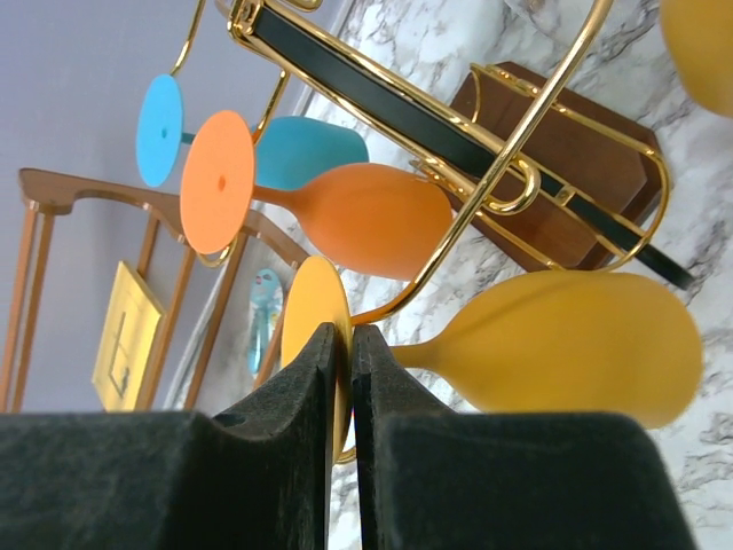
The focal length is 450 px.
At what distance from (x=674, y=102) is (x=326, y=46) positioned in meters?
0.293

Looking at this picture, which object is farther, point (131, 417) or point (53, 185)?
point (53, 185)

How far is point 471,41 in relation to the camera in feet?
1.470

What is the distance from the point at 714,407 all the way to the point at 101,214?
69.0 centimetres

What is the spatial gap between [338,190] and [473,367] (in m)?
0.147

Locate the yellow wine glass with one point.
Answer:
(564, 343)

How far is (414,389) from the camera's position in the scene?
0.298 ft

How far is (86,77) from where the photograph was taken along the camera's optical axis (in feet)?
1.657

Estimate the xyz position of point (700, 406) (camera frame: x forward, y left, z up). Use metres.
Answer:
(0.303, -0.226, -0.088)

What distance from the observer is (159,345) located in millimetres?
554

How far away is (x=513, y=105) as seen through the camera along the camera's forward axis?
1.285 ft

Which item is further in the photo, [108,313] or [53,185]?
[108,313]

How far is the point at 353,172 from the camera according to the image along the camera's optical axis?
0.289 m

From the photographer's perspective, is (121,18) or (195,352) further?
(195,352)

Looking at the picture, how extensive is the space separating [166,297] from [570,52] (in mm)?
556

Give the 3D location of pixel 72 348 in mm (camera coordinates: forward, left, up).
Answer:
(713, 473, -115)

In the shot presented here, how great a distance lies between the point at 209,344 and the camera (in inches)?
30.45

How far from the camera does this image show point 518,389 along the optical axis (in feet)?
0.545

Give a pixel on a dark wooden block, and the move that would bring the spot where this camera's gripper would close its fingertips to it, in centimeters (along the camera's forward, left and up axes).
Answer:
(564, 170), offset (20.9, -16.3, 10.4)
